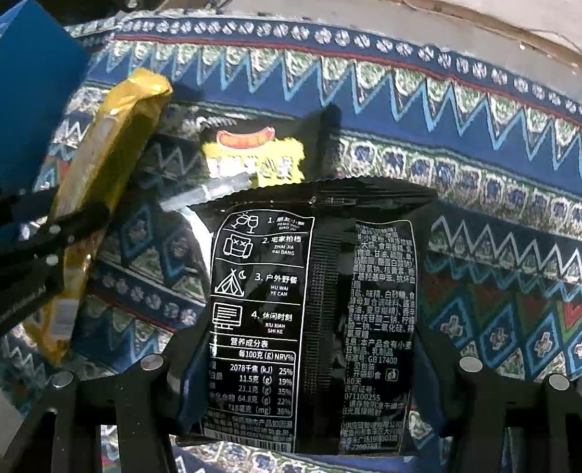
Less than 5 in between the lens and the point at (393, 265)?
Yes.
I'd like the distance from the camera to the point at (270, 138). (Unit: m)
0.171 m.
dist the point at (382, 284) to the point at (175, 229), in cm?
15.6 cm.
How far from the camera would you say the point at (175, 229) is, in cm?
20.6 cm.
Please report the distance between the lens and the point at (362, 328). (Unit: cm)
8.9 cm.
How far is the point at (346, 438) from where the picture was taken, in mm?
81 mm.
